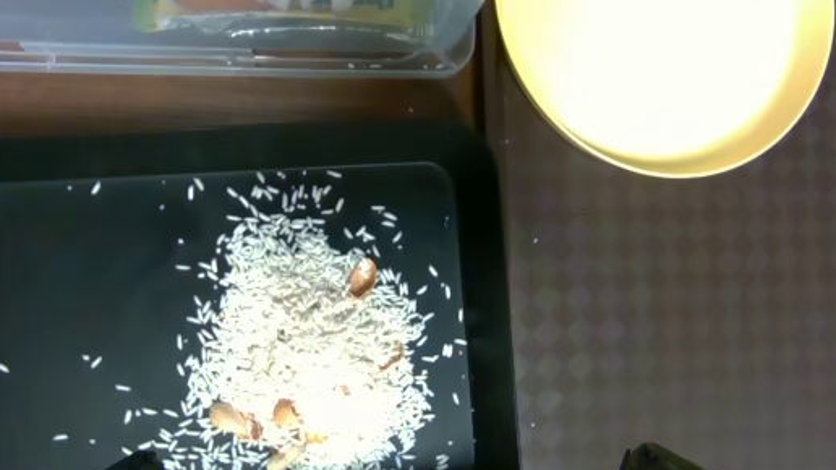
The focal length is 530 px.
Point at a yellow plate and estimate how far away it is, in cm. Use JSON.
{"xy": [669, 80], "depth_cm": 28.3}
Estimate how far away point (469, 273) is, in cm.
26.6
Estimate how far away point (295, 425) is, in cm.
25.6
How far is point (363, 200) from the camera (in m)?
0.26
